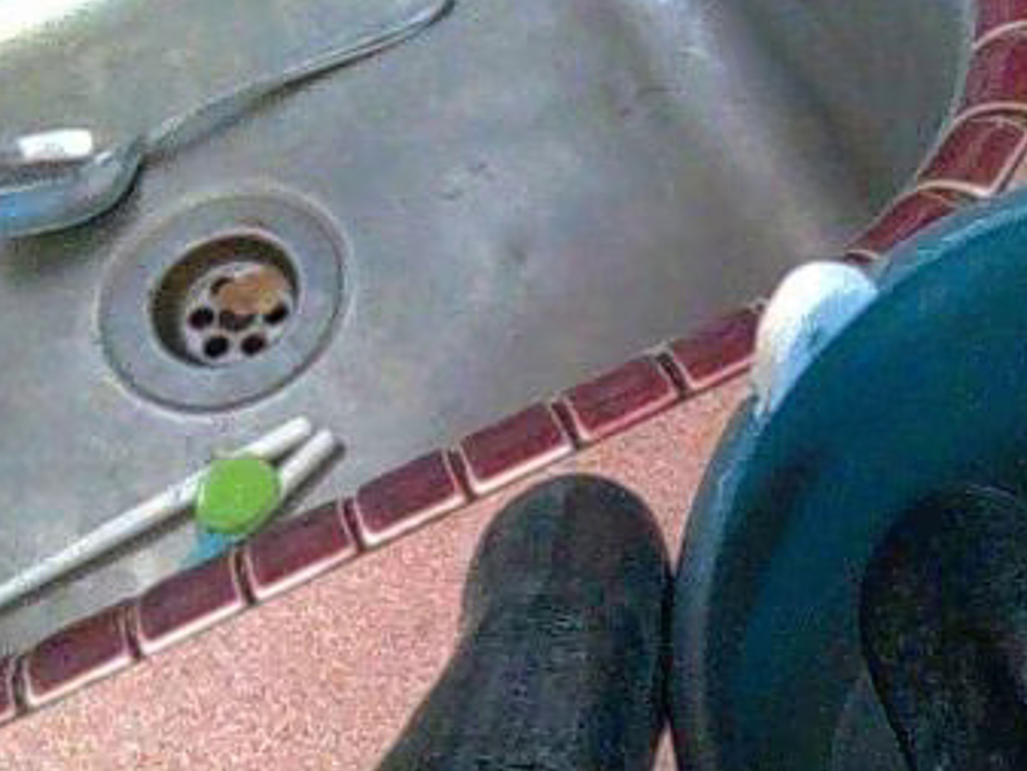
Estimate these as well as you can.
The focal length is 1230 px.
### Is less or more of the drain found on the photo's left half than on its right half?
more

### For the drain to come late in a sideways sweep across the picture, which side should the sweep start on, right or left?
right

